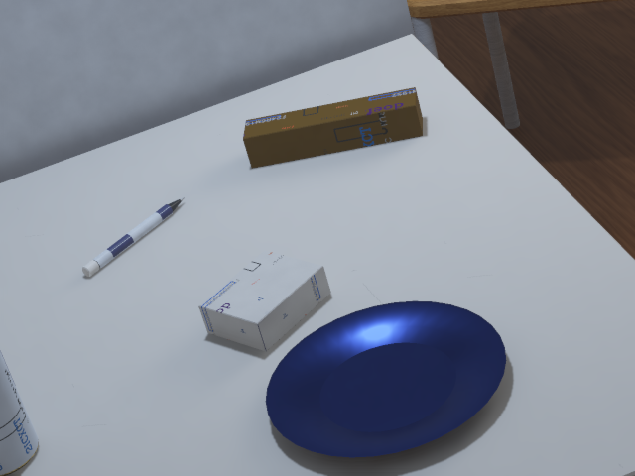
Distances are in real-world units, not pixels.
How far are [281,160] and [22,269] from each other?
0.303m

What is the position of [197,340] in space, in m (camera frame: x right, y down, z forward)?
(-0.113, 0.097, 1.543)

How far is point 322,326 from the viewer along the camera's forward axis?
4.868 feet

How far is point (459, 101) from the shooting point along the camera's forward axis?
1.812 metres

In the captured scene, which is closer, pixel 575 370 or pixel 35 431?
pixel 575 370

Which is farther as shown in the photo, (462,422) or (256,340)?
(256,340)

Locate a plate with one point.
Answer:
[385,379]

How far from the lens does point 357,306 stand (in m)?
1.526

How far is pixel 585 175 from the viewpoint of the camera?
286.9cm

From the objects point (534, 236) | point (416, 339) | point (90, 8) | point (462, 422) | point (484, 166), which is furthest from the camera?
point (90, 8)

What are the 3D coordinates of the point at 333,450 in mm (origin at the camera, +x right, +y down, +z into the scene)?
(13, 174, 1335)

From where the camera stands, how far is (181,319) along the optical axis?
1.580 m

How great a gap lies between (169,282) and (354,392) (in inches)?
12.08

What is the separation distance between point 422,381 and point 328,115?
18.04 inches

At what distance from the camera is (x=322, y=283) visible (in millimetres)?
1543

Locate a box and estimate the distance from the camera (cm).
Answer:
[265,299], 151.3 cm

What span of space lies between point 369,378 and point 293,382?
6.7 centimetres

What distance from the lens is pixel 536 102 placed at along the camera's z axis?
10.262 feet

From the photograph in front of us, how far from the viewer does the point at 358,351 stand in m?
1.459
